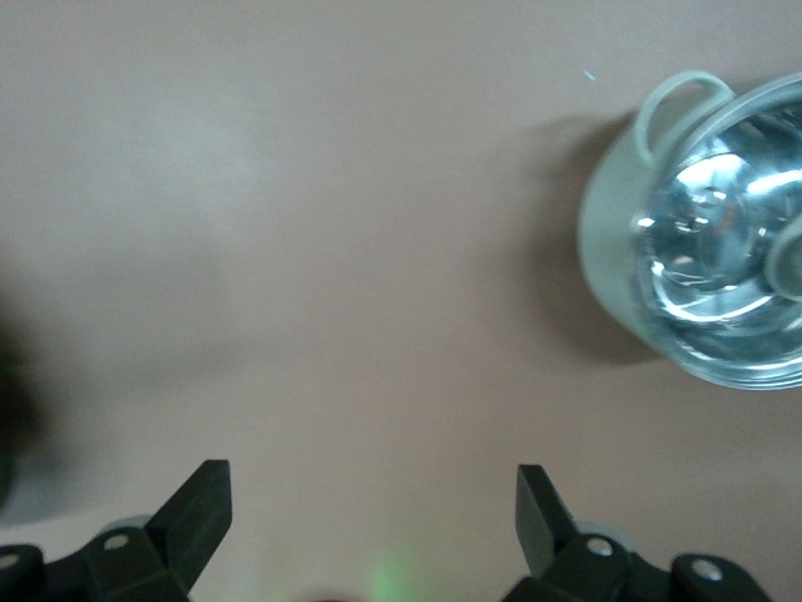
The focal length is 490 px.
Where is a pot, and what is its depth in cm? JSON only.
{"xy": [728, 226], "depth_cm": 44.3}
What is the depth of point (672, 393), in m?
0.56
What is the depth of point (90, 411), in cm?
57.9
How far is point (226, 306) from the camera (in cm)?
53.3
